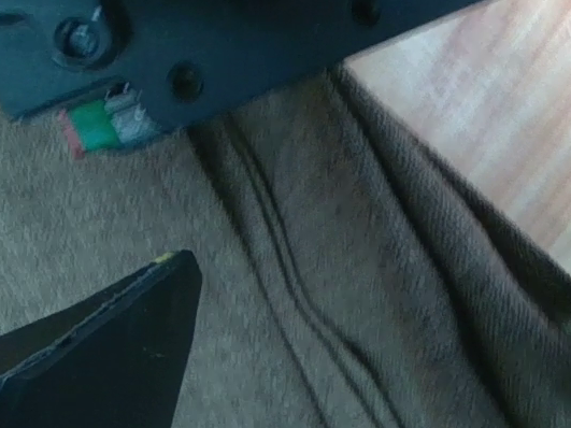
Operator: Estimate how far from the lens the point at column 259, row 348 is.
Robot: It's 19.2 centimeters away.
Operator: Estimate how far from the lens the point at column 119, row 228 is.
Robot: It's 18.9 centimeters away.
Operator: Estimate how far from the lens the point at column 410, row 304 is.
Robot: It's 18.6 centimeters away.
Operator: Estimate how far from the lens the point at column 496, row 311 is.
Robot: It's 18.3 centimeters away.
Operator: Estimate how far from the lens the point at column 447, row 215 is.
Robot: It's 18.3 centimeters away.
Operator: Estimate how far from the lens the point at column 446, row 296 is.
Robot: It's 18.7 centimeters away.
